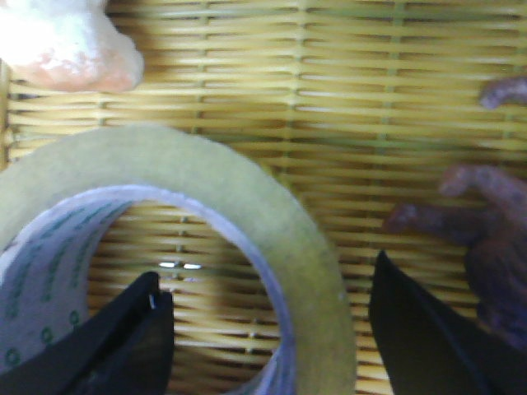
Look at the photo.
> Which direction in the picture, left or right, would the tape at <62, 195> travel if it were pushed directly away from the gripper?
left
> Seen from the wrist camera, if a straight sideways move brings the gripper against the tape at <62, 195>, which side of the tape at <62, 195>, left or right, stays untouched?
left
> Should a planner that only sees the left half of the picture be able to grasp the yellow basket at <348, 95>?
no
